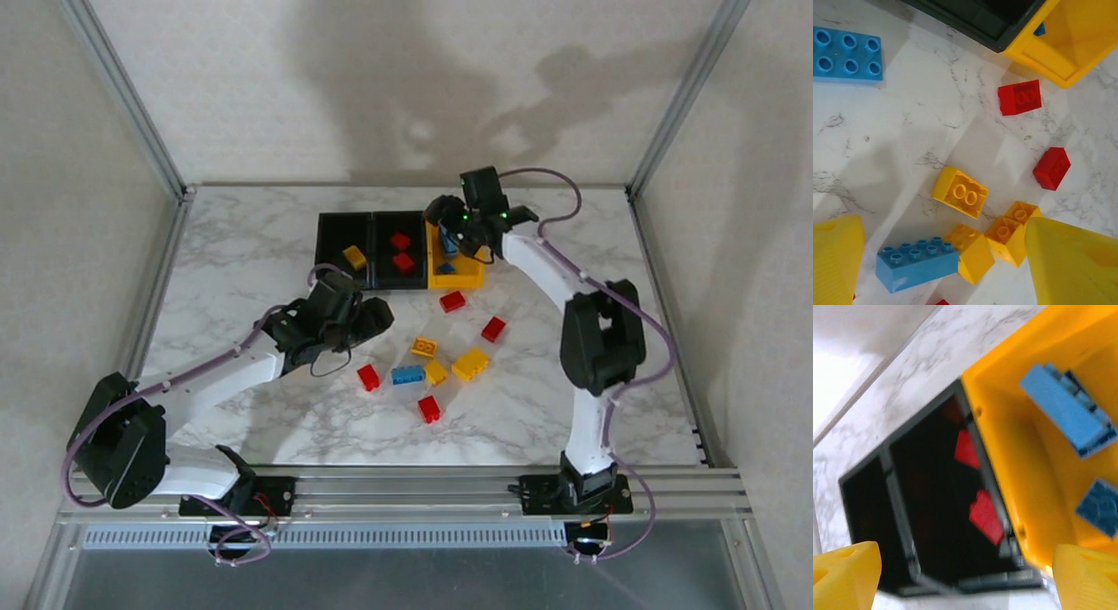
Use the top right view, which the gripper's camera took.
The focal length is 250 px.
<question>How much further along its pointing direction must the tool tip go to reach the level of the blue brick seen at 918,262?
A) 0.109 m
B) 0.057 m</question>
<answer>B</answer>
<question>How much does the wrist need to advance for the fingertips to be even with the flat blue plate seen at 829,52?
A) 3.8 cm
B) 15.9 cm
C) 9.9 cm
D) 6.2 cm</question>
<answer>C</answer>
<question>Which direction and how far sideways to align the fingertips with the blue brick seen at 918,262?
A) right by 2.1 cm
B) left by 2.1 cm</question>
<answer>B</answer>
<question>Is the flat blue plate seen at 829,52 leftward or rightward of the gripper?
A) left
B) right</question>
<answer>A</answer>
